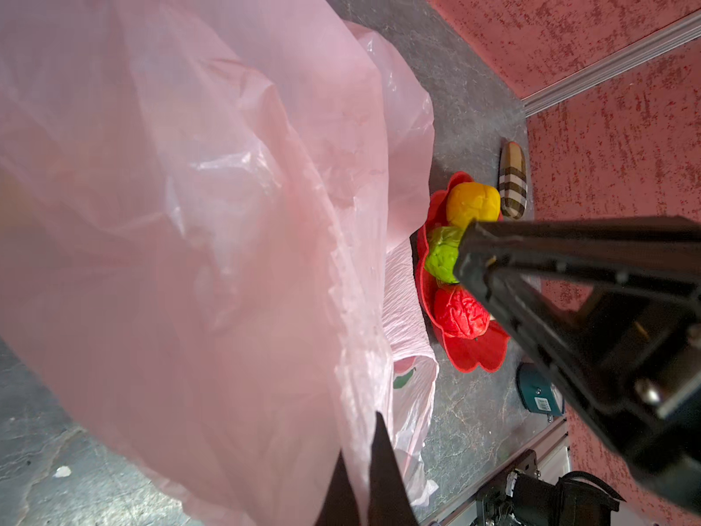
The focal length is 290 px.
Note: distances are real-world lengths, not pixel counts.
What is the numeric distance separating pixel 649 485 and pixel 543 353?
1.84 inches

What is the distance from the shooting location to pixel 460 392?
16.70 inches

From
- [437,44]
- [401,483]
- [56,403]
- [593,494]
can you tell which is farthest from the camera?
[437,44]

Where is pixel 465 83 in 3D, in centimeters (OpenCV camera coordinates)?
(21.8, -31.7, 54.4)

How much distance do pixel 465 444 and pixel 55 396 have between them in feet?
1.466

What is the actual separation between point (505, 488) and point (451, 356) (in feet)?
0.865

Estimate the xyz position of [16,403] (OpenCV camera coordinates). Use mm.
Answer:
(-181, 71, 170)

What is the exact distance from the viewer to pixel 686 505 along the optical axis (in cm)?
8.9

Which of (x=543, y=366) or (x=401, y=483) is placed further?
(x=543, y=366)

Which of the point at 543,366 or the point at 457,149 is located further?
the point at 457,149

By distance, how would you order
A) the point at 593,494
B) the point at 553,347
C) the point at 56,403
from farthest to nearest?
the point at 593,494 > the point at 56,403 > the point at 553,347

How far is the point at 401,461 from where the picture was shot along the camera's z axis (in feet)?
0.775

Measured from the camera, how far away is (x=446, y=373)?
40.9 centimetres

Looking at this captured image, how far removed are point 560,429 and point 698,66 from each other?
747mm

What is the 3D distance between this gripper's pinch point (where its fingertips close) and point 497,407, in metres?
0.490

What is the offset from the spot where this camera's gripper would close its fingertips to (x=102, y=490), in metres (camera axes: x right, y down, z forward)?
(-0.154, 0.079, 0.092)

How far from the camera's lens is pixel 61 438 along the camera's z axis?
0.588 ft

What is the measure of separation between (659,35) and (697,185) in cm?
29.7

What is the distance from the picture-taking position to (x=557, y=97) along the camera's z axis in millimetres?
711

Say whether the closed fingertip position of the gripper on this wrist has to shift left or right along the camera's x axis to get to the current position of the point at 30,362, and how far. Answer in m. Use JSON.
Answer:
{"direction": "left", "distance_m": 0.179}

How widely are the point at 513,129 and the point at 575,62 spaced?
0.194 meters

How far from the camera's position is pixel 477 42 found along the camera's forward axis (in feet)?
1.951

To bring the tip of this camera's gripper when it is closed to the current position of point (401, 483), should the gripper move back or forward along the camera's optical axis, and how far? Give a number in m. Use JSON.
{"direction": "back", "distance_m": 0.027}

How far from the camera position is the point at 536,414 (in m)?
0.578

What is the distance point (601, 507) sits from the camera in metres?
0.352

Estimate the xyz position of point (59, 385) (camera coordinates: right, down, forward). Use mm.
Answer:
(-161, 64, 173)

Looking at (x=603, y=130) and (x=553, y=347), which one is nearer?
(x=553, y=347)
